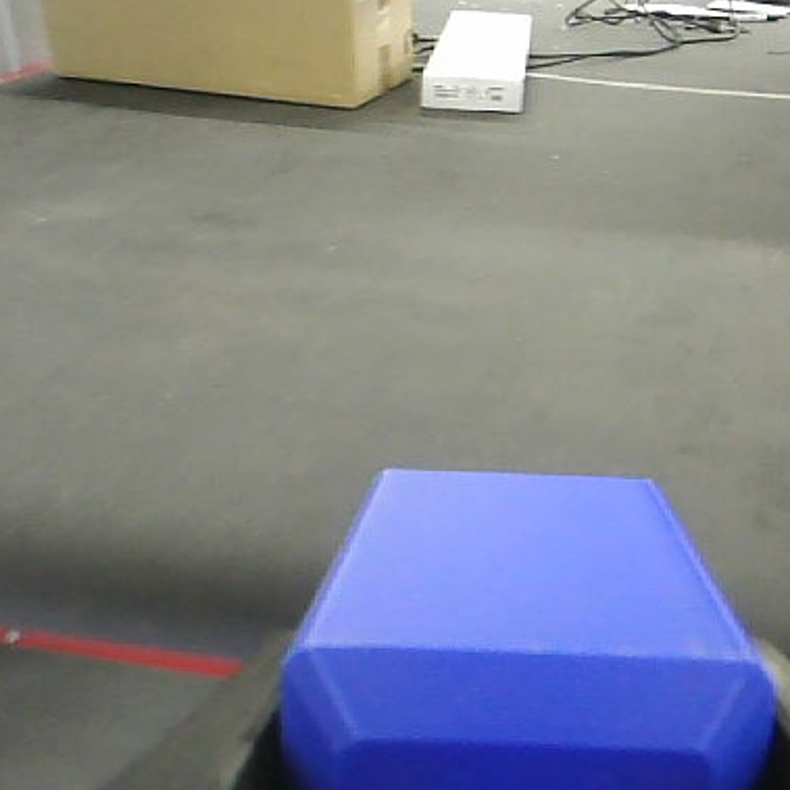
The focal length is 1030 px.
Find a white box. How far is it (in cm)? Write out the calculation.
Pixel: (476, 65)
Edge pixels: (432, 57), (526, 64)
Span in pixels = √((526 − 432)² + (64 − 57)²) = 94 px
Actual span ≈ 13.7 cm
Distance = focal length × actual span ÷ span in pixels = 1030 × 13.7 ÷ 94 = 150.1 cm
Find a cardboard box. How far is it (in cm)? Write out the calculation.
Pixel: (297, 44)
Edge pixels: (51, 47), (411, 47)
Span in pixels = 411 − 51 = 360 px
Actual span ≈ 49.6 cm
Distance = focal length × actual span ÷ span in pixels = 1030 × 49.6 ÷ 360 = 141.9 cm
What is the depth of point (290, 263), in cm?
89.3
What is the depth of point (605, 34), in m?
2.05
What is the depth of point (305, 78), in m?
1.38
